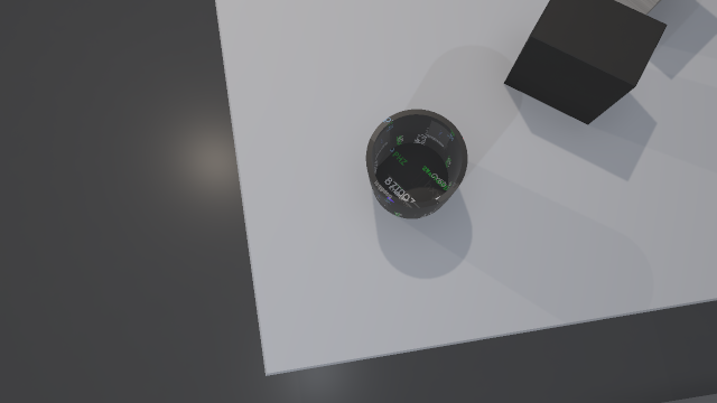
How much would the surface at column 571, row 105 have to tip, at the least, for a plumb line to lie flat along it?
about 0 deg

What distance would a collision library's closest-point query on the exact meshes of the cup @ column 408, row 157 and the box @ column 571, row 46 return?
about 3.2 inches

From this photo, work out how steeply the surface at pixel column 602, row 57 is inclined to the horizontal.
about 0 deg

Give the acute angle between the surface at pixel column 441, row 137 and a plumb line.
about 1 deg

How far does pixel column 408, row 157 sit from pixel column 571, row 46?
about 6.1 inches

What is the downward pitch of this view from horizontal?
about 80 deg

